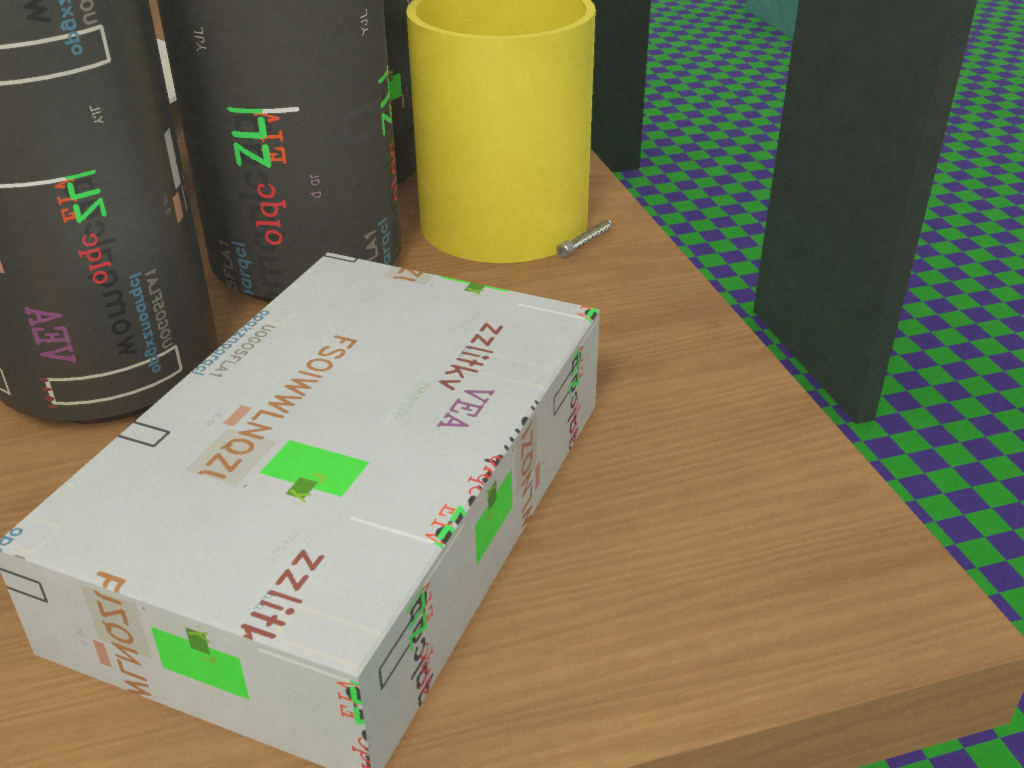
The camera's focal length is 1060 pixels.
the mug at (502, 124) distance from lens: 36 cm
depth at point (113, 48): 26 cm
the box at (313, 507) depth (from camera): 24 cm
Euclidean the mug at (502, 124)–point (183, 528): 19 cm
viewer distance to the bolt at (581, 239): 40 cm
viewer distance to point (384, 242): 37 cm
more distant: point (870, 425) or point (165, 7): Point (870, 425)
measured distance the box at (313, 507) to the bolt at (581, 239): 20 cm
